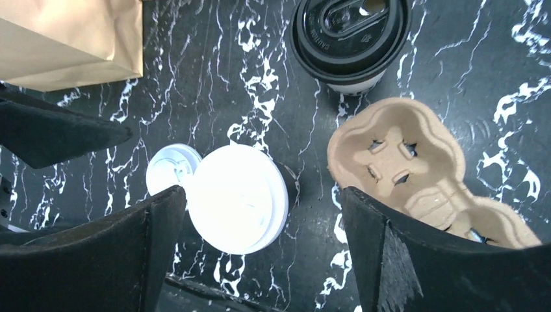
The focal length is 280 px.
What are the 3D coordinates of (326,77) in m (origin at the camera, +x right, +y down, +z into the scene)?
(0.038, -0.062, 0.213)

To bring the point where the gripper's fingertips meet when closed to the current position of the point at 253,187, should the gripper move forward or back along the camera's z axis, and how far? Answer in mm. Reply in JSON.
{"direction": "forward", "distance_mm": 70}

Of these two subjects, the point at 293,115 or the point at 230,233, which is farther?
the point at 293,115

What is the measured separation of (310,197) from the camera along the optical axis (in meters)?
0.328

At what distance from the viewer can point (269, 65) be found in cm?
34.5

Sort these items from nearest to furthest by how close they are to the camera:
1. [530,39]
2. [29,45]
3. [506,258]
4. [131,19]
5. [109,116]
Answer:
[506,258] → [530,39] → [29,45] → [131,19] → [109,116]

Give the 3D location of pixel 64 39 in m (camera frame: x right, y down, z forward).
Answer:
(-0.224, -0.126, 0.295)

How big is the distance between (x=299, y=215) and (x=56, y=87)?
43.3 centimetres

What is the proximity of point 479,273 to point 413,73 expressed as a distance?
288 millimetres

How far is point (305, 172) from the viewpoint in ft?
1.082

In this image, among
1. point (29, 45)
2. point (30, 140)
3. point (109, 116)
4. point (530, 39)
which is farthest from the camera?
point (109, 116)

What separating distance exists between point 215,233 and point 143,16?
1.147 feet

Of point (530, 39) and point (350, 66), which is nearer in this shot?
point (350, 66)

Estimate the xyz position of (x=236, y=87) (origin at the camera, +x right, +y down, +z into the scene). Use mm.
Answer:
(-51, -91, 359)

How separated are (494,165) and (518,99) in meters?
0.066

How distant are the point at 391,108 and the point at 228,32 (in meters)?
0.230

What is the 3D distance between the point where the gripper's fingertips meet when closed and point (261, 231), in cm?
7.6

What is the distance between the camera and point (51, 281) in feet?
0.198

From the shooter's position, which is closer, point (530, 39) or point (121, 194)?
point (530, 39)

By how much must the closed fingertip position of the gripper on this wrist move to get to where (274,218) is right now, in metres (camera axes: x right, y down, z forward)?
(0.007, 0.028, 0.069)

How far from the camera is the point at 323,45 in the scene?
0.203 metres

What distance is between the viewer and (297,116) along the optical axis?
0.334 metres

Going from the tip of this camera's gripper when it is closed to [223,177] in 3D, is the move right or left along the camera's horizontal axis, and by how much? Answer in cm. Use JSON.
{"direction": "left", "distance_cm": 3.5}

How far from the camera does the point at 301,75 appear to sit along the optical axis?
1.092ft

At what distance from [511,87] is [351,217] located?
0.254 meters

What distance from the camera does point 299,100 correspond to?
33.3cm

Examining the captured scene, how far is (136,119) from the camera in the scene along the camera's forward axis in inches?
16.08
